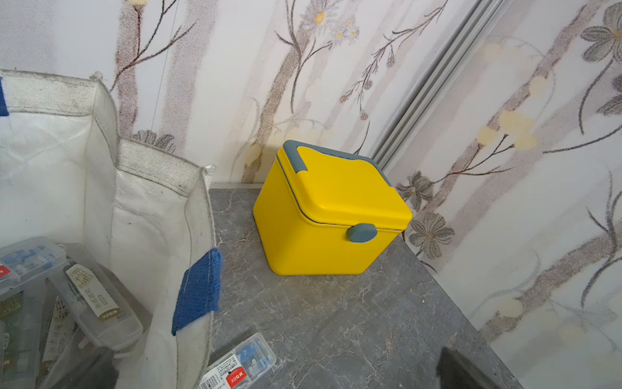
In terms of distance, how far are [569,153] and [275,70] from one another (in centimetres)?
54.3

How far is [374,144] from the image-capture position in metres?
0.85

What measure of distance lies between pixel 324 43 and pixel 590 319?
2.095ft

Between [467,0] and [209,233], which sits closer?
[209,233]

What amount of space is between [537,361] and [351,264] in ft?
1.36

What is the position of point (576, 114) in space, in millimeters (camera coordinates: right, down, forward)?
(464, -134, 618)

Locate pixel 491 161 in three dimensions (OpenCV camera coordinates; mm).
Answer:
(369, -67, 711)

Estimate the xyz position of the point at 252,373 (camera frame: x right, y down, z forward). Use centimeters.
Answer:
(-6.8, 18.9, 36.5)

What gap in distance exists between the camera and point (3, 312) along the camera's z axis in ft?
0.78

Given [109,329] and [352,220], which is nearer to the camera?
[109,329]

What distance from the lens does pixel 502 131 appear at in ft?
2.29

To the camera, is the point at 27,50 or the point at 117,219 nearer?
the point at 117,219

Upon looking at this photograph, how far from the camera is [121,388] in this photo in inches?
9.93

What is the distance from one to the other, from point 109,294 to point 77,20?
292 mm

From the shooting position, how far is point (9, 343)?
9.20 inches

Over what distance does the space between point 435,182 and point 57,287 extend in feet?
2.43

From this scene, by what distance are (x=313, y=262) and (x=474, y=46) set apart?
57.3 centimetres

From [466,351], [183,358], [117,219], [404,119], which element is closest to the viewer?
[183,358]

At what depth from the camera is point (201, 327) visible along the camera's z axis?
0.547ft

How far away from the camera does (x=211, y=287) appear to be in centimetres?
17.6

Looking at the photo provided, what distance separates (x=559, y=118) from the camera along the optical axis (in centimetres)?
63.4

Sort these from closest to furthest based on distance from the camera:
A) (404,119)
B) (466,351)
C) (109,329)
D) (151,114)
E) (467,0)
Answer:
(109,329), (151,114), (466,351), (467,0), (404,119)

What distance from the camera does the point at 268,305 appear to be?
0.45 meters
